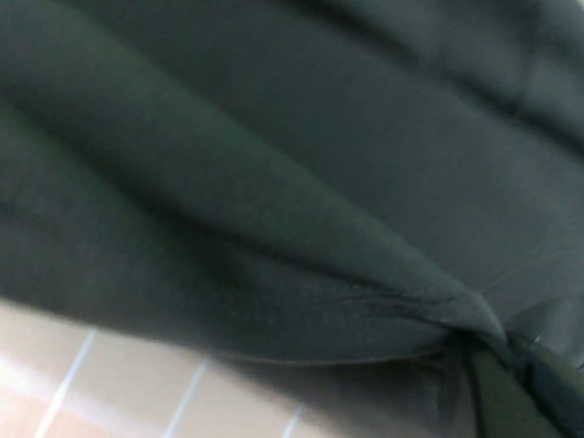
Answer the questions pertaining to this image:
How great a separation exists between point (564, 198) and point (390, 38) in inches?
4.49

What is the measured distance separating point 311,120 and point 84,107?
3.74 inches

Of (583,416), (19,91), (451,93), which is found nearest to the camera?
(583,416)

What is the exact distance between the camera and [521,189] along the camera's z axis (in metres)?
0.27

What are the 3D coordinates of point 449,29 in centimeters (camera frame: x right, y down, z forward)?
(7.3, -8.7, 25.9)

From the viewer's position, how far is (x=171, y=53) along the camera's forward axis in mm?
233

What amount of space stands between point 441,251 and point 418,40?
0.10m

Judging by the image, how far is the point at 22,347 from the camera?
0.23 m

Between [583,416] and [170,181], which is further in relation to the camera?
[170,181]

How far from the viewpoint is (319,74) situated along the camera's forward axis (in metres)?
0.25

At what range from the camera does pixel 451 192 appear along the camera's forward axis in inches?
10.25

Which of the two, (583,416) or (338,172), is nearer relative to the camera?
(583,416)

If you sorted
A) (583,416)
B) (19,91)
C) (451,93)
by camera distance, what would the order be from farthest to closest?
(451,93), (19,91), (583,416)

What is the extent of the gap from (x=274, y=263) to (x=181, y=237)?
3.9 cm

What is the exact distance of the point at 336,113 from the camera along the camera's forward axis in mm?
250

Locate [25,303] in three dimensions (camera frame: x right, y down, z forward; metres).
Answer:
(-0.108, 0.034, 0.225)

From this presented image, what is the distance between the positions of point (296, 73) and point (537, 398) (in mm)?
185

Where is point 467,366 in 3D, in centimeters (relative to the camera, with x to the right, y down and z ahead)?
(3.0, 2.5, 9.6)

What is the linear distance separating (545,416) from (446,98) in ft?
0.65

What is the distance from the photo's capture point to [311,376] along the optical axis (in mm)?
247

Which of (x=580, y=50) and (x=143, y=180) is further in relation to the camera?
(x=580, y=50)

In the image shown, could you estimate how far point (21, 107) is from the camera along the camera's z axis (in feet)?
0.69

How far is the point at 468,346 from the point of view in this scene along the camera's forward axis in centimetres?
10.1
